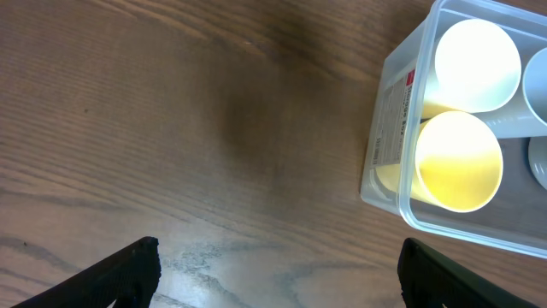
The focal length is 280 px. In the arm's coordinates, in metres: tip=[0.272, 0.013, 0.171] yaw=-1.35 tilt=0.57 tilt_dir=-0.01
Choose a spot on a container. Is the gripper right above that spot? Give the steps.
Container: at (506, 226)
Spot straight below the gripper: (247, 206)
Gap right in the picture ≈ 0.291 m
Gap up in the picture ≈ -0.023 m
Picture right, in the arm's axes = (cos(yaw), sin(yaw)) = (cos(-1.35), sin(-1.35)) = (0.219, -0.976)
Picture up, in the arm's axes = (-sin(yaw), cos(yaw)) = (0.976, 0.219)
Move = gap right × picture right + gap up × picture up = 0.291 × (0.219, -0.976) + (-0.023) × (0.976, 0.219) = (0.041, -0.289) m
New position = tip + move = (0.272, 0.013) + (0.041, -0.289) = (0.313, -0.276) m
Distance to move = √(0.041² + (-0.289)²) = 0.292 m
Lined up (within 0.02 m)? 0.292 ≥ 0.02, so no
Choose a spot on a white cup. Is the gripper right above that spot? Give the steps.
White cup: at (475, 68)
Spot straight below the gripper: (247, 206)
Gap right in the picture ≈ 0.178 m
Gap up in the picture ≈ 0.117 m
Picture right, in the arm's axes = (cos(yaw), sin(yaw)) = (cos(-1.35), sin(-1.35)) = (0.219, -0.976)
Picture up, in the arm's axes = (-sin(yaw), cos(yaw)) = (0.976, 0.219)
Move = gap right × picture right + gap up × picture up = 0.178 × (0.219, -0.976) + 0.117 × (0.976, 0.219) = (0.153, -0.148) m
New position = tip + move = (0.272, 0.013) + (0.153, -0.148) = (0.425, -0.135) m
Distance to move = √(0.153² + (-0.148)²) = 0.213 m
Lined up (within 0.02 m)? 0.213 ≥ 0.02, so no
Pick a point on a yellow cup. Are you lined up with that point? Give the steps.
Yellow cup: at (458, 167)
Spot straight below the gripper: (247, 206)
Gap right in the picture ≈ 0.180 m
Gap up in the picture ≈ 0.039 m
Picture right, in the arm's axes = (cos(yaw), sin(yaw)) = (cos(-1.35), sin(-1.35)) = (0.219, -0.976)
Picture up, in the arm's axes = (-sin(yaw), cos(yaw)) = (0.976, 0.219)
Move = gap right × picture right + gap up × picture up = 0.180 × (0.219, -0.976) + 0.039 × (0.976, 0.219) = (0.077, -0.167) m
New position = tip + move = (0.272, 0.013) + (0.077, -0.167) = (0.349, -0.154) m
Distance to move = √(0.077² + (-0.167)²) = 0.184 m
Lined up (within 0.02 m)? 0.184 ≥ 0.02, so no
